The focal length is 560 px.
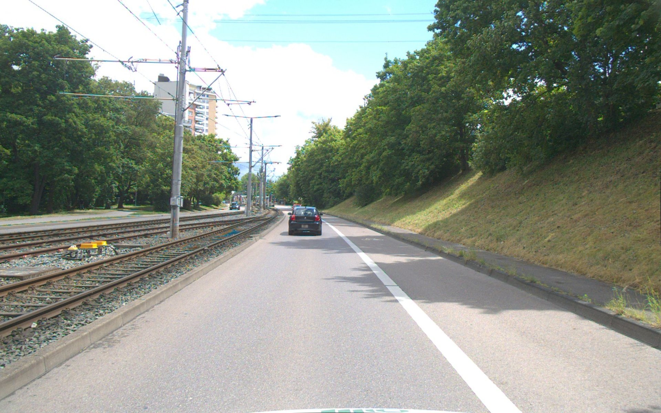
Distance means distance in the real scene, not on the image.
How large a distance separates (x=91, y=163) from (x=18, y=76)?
32.2 feet

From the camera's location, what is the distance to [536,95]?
1147 inches

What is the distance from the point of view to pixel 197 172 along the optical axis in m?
79.0

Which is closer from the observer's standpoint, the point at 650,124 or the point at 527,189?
the point at 650,124

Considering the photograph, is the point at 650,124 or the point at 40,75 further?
the point at 40,75

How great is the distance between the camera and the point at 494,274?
12281mm

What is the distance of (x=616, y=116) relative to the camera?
2483 centimetres

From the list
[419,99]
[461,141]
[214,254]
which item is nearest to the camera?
[214,254]

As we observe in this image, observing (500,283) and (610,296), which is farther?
(500,283)

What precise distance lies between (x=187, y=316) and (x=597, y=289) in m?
6.70

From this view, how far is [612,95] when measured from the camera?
79.9ft

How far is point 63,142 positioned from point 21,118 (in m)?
8.96

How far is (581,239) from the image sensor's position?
13026mm

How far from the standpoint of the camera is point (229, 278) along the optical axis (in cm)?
1163

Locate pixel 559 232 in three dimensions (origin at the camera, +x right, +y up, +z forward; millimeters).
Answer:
(5859, -740, 14540)

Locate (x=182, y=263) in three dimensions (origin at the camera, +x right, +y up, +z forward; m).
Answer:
(-3.99, -1.49, 14.48)

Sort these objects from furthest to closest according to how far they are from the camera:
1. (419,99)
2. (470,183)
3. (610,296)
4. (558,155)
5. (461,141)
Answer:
(419,99)
(461,141)
(470,183)
(558,155)
(610,296)

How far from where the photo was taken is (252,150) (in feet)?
206

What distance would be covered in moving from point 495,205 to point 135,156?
6115 cm

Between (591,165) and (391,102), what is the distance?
3139cm

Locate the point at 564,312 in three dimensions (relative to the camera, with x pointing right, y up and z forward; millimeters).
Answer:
(3353, -1526, 8154)

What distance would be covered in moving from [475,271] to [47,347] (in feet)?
32.1

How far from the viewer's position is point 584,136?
26.3 meters
